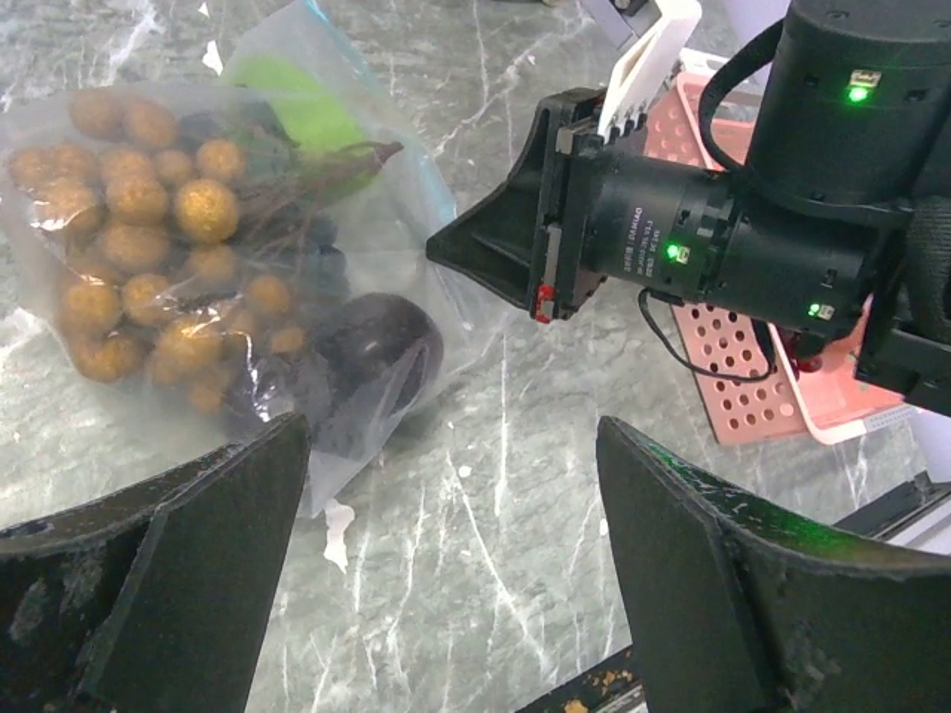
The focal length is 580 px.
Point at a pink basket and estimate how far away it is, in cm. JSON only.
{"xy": [826, 404], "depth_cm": 52.8}
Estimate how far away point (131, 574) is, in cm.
8.0
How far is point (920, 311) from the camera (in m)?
0.198
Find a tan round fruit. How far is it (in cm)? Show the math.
Location: (137, 248)
Opposite edges: (132, 273), (136, 225)
Size in pixels = √((136 − 132)² + (273 − 225)²) = 48 px
Actual size ≈ 2.0 cm
Depth = focal length × actual size / size in pixels = 580 × 2.0 / 48 = 24.2 cm
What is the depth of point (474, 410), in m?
0.363
